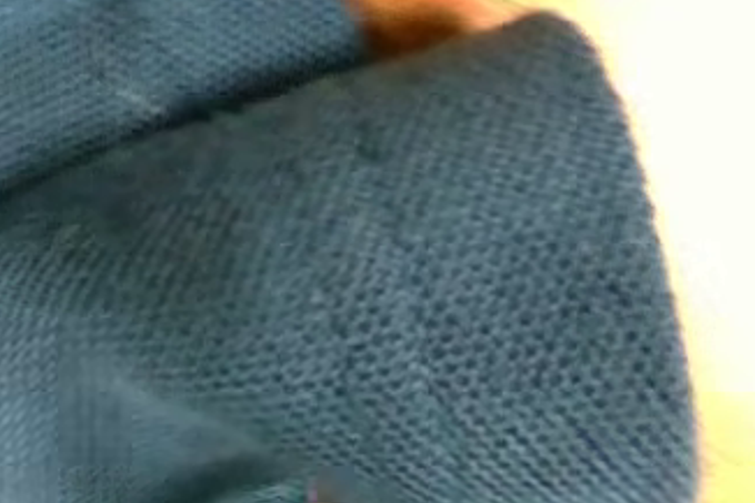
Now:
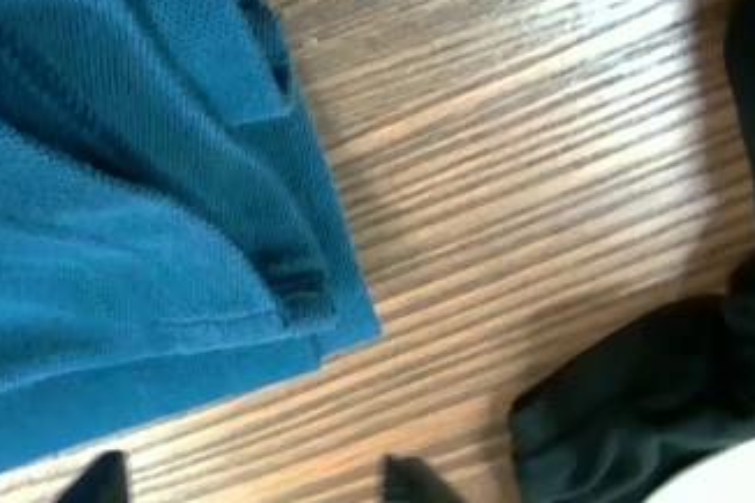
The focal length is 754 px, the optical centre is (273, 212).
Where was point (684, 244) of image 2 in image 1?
out of view
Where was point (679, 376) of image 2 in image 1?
out of view
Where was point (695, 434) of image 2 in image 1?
out of view
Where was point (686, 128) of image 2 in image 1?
out of view
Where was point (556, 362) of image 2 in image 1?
out of view
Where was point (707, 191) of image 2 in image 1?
out of view
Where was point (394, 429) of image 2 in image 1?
out of view
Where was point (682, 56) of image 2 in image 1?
out of view
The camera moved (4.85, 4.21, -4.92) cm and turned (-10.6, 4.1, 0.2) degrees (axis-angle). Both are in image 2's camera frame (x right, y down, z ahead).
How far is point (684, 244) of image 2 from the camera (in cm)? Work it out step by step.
Same point in image 1: out of view, so can't triangulate
Depth by eye ≈ 20.1 cm
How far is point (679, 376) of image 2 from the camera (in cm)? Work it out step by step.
Same point in image 1: out of view, so can't triangulate
Depth by eye ≈ 21.1 cm
